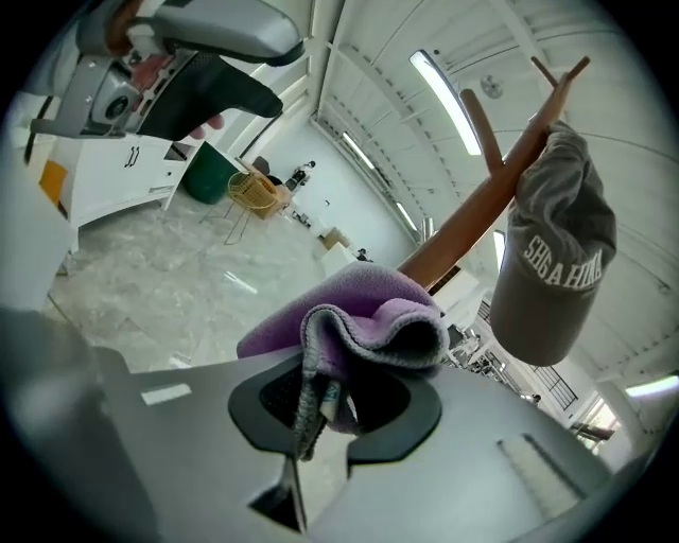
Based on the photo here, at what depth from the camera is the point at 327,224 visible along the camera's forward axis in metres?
4.90

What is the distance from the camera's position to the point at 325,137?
377.1 centimetres

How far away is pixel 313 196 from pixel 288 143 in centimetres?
167.1

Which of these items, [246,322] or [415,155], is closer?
[246,322]

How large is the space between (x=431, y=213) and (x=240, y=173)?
13.681 feet

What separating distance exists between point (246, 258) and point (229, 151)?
7.493 ft

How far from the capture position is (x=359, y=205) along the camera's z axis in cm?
479.3

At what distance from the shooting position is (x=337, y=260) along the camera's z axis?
3184 mm

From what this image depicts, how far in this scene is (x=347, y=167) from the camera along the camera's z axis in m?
4.24

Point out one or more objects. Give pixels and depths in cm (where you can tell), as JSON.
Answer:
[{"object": "pole", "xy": [467, 228], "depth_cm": 10.9}, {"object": "cloth", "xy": [350, 307]}]

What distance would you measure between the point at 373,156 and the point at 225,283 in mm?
3941

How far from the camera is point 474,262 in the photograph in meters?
3.17

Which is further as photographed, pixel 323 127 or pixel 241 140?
pixel 323 127

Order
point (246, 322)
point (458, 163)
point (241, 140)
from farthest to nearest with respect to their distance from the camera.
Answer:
point (241, 140) > point (458, 163) > point (246, 322)

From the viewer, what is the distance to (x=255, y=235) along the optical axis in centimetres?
210.2

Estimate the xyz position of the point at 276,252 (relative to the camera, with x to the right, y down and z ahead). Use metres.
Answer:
(-0.931, -0.179, 2.257)

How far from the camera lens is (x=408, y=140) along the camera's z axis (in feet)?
7.33

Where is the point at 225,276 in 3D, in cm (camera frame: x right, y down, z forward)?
(-98.1, 9.6, 120.6)
